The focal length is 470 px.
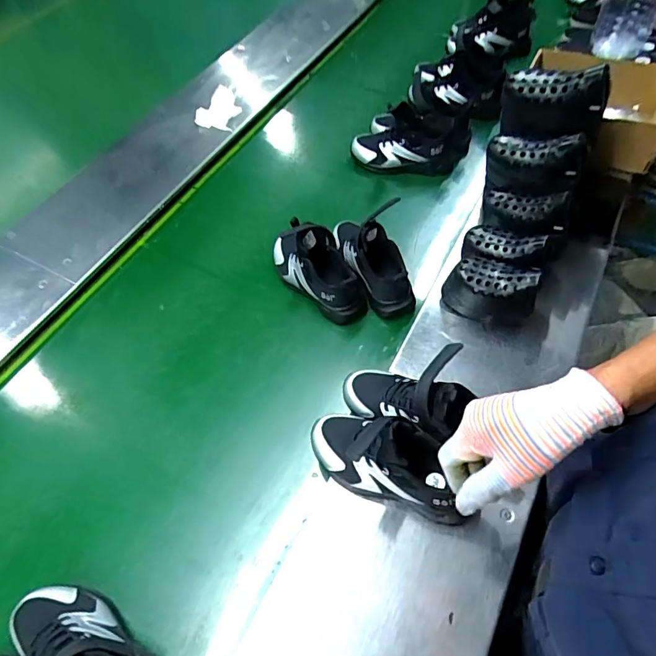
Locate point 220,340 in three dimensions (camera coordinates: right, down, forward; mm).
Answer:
(-179, 20, 777)

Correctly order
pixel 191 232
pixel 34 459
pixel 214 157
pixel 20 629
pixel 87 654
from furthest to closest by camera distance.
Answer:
pixel 214 157 → pixel 191 232 → pixel 34 459 → pixel 20 629 → pixel 87 654

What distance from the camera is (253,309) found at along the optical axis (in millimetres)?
803

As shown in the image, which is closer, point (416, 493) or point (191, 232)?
point (416, 493)

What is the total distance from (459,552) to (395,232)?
2.350ft

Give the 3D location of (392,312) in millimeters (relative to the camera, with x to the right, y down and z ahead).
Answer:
(106, -26, 763)

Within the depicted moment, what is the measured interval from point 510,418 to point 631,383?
0.310 ft

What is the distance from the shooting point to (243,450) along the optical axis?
67.4 centimetres

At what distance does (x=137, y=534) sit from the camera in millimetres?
606

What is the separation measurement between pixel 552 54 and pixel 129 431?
41.18 inches

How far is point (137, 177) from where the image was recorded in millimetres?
1025

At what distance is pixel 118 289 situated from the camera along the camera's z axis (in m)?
0.837

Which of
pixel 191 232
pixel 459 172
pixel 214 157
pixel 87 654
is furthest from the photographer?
pixel 214 157

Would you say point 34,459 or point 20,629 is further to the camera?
point 34,459

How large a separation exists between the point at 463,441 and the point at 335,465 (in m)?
0.221

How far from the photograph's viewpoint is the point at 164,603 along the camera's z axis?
56.9 centimetres

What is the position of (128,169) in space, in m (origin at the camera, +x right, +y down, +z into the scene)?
(-0.439, -0.349, 1.028)

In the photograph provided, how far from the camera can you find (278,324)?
0.776m

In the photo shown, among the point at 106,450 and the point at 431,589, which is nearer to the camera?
the point at 431,589

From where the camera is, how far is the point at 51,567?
58.7cm

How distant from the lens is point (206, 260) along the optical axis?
0.879 metres

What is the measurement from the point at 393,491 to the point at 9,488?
0.530m

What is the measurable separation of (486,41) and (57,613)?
138.5 cm
